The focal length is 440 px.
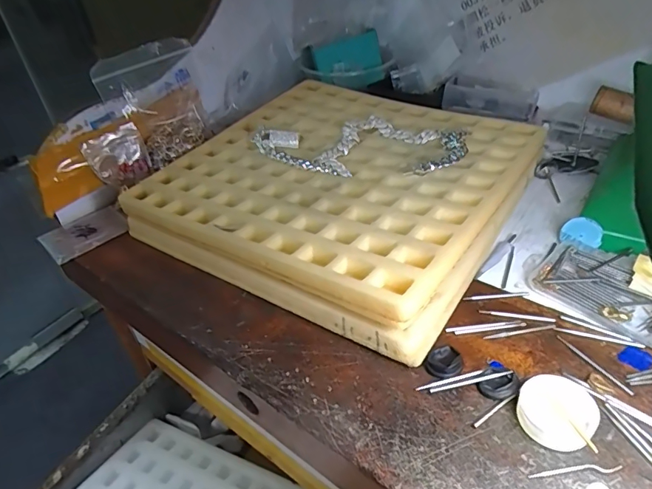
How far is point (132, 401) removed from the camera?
0.442 metres

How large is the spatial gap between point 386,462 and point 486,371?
70 mm

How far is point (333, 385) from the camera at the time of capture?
23.4 centimetres

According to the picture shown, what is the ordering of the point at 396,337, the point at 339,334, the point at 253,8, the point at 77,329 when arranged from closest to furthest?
the point at 396,337
the point at 339,334
the point at 253,8
the point at 77,329

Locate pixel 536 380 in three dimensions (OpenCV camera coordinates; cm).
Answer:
(10.1, 6.6, 21.2)

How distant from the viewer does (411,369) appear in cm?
23.6

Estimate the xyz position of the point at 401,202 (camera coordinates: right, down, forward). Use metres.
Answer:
(0.051, -0.029, 0.300)

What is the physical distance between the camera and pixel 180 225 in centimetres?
31.1

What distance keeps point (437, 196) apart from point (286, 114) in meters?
0.198

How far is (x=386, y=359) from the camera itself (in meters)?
0.242

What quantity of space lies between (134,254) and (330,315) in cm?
17.7

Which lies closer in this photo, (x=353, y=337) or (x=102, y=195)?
(x=353, y=337)

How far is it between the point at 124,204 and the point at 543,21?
1.366 feet

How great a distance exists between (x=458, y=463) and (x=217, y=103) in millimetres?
394

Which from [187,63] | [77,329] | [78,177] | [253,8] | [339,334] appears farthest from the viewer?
[77,329]

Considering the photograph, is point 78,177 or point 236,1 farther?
point 236,1

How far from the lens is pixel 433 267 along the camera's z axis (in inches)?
9.47

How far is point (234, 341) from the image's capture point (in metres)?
0.263

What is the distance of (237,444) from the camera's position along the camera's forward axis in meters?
0.443

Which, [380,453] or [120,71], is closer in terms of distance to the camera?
[380,453]

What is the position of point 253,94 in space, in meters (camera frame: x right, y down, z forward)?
(-0.081, -0.168, 0.493)

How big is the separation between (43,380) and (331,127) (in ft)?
4.847

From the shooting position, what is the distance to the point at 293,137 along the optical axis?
0.384 metres
